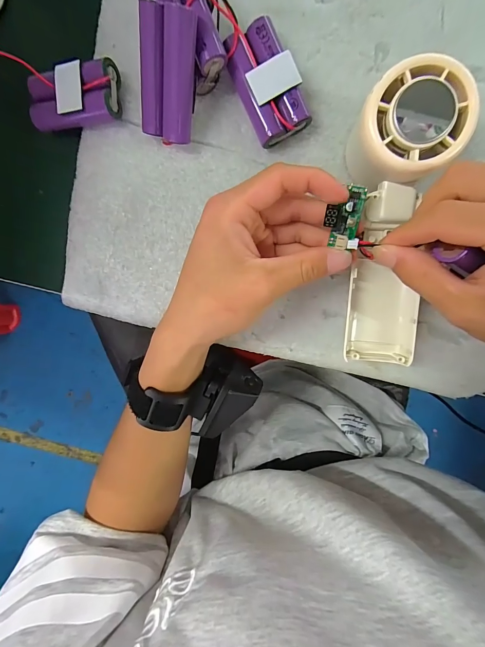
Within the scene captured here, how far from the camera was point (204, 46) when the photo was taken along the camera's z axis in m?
0.187

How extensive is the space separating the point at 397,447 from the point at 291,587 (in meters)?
0.227

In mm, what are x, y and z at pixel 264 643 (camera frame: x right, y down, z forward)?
(11, 161, 161)

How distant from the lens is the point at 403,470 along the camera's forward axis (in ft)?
0.962

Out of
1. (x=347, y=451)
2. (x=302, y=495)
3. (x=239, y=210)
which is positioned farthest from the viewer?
(x=347, y=451)

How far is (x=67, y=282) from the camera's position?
0.839 ft

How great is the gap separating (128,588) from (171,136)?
0.307 m

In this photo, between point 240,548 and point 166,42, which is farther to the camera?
point 240,548

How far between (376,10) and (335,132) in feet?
0.242

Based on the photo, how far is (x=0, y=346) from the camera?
1.071 meters

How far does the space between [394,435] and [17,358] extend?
1.167 metres

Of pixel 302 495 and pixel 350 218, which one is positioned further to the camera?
pixel 302 495

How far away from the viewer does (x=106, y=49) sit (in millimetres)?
222

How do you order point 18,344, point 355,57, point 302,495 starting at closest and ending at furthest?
point 355,57, point 302,495, point 18,344

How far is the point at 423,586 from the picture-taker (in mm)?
173

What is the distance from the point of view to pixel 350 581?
19.9 cm

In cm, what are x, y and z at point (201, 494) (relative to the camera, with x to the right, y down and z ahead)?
(-4.2, 17.4, 32.6)

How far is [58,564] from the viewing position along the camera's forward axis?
0.224m

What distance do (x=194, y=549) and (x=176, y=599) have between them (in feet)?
0.136

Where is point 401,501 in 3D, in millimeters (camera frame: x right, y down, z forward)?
(131, 147, 263)

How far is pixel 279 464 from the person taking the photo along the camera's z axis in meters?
0.337

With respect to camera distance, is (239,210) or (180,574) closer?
(239,210)

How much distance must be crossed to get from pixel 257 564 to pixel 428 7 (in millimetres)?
367
